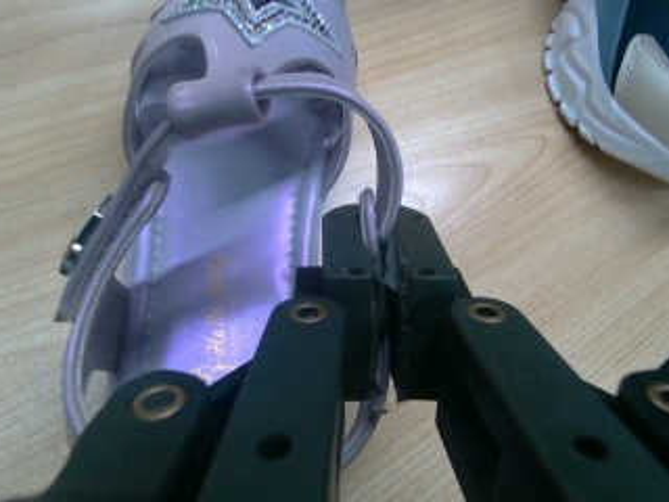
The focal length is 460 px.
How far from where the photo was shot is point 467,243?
0.557 feet

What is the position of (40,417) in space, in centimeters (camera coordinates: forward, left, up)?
(11.5, 7.4, -4.2)

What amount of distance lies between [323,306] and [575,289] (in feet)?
0.443

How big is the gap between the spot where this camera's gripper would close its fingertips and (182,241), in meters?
0.055

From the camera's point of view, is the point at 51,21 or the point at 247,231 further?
the point at 51,21

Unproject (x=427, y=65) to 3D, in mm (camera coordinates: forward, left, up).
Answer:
(203, -42, 83)

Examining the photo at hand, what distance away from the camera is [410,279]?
84 millimetres

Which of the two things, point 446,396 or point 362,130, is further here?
point 362,130

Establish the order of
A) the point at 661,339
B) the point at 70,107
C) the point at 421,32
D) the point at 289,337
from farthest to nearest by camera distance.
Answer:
the point at 421,32
the point at 661,339
the point at 70,107
the point at 289,337

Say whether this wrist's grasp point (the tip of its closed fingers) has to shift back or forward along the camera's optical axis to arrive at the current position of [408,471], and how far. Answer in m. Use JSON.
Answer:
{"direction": "forward", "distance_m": 0.024}

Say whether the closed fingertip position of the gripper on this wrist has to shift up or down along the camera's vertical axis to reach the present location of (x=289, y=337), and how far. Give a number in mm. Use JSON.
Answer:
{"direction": "down", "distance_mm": 18}

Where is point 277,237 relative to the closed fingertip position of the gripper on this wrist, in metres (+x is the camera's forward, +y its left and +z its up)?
(0.013, 0.022, -0.001)

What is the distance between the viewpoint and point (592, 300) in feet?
0.571

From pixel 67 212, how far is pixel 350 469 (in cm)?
11.3

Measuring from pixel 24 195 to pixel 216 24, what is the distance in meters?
0.079

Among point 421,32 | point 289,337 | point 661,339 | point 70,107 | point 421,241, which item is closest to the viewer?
point 289,337

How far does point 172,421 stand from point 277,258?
2.56 inches

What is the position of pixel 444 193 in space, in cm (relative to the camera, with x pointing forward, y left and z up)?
(17.7, -4.3, 2.2)

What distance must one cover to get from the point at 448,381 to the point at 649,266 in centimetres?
15.8

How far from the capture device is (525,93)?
213mm

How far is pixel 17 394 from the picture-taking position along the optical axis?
0.380 ft

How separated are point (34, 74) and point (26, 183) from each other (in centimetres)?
4.3

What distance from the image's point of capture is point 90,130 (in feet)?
0.492

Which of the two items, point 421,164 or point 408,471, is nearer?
point 408,471

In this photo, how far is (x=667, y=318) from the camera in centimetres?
18.0

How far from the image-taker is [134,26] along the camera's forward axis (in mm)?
172

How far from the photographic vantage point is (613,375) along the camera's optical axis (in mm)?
163
